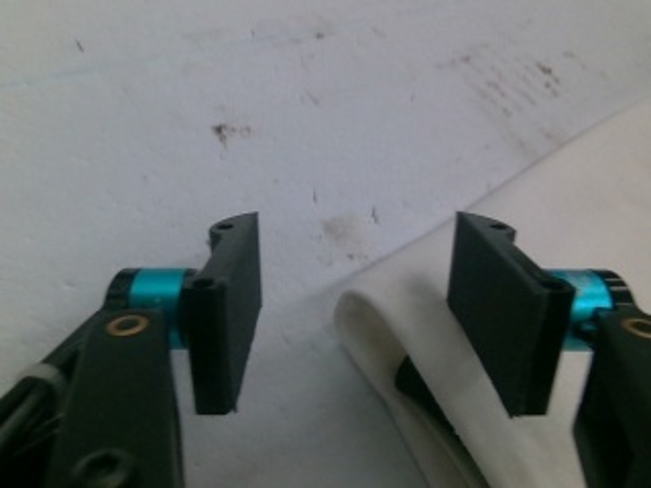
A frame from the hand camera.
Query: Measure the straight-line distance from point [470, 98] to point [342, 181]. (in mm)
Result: About 89 mm
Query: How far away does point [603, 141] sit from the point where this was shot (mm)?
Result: About 211 mm
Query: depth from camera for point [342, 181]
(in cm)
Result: About 15.3 cm
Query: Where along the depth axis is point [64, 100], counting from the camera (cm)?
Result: About 13.7 cm
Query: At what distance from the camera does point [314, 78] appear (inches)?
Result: About 7.0 in
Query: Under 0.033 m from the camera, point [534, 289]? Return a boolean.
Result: False
